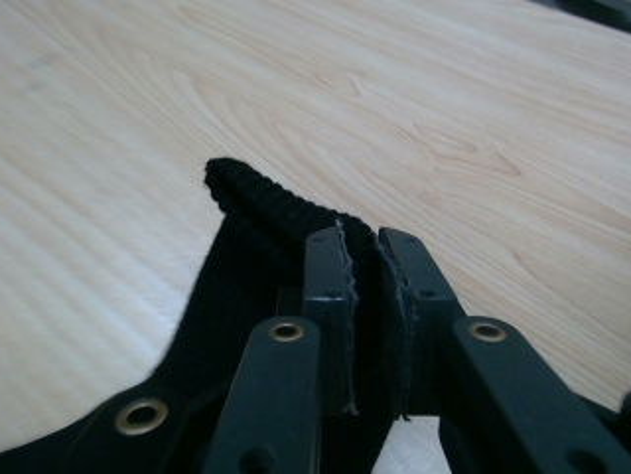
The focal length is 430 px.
In camera coordinates, the spot at pixel (x=529, y=166) has a depth of 21.9 cm.
The spot at pixel (x=54, y=135) is at a depth of 22.3 cm.
The direct distance between the spot at pixel (x=215, y=44) and the spot at pixel (x=223, y=68) works out to 2.8 cm.
The spot at pixel (x=215, y=44) has a depth from the camera of 27.7 cm.
The spot at pixel (x=75, y=368) and the spot at pixel (x=54, y=135) are 13.1 cm apart.
The spot at pixel (x=525, y=372) lies at roughly 6.0 cm from the camera.
The spot at pixel (x=119, y=206) lies at roughly 19.6 cm from the camera.
The distance between the lens and the spot at pixel (x=75, y=368) is 15.3 cm.
